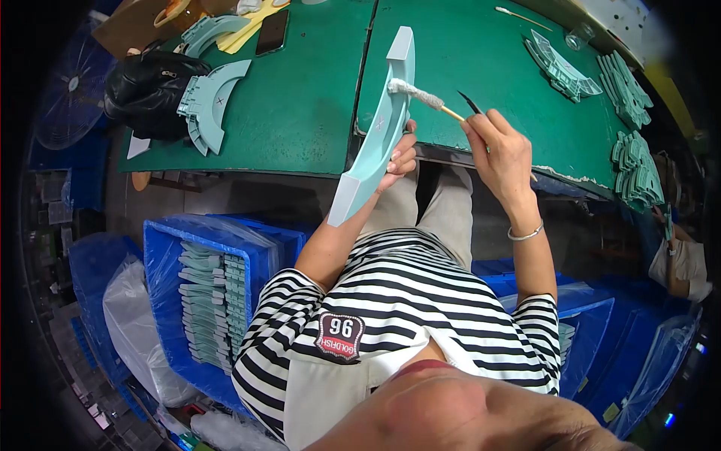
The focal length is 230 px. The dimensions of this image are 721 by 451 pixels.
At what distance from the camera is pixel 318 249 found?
373 mm

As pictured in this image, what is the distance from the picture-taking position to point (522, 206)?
25.0 cm

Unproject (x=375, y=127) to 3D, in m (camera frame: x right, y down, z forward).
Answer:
(0.008, -0.121, 0.258)

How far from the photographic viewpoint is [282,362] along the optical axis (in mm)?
165

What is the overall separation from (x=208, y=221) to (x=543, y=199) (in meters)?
1.526

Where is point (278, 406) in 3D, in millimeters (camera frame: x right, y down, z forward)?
(-76, 148, 140)

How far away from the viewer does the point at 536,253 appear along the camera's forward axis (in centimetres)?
27.4

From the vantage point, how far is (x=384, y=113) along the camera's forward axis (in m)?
0.260

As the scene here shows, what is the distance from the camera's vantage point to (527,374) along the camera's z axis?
0.173 m

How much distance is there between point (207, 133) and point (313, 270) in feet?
1.326

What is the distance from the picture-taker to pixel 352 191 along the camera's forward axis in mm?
243

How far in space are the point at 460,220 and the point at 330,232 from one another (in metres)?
0.419

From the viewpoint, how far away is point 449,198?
654mm

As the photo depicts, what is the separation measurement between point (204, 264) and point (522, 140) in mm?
976

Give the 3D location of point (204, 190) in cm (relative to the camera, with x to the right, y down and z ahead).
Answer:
(-105.9, -25.1, 119.9)

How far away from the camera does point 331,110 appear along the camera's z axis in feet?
1.399
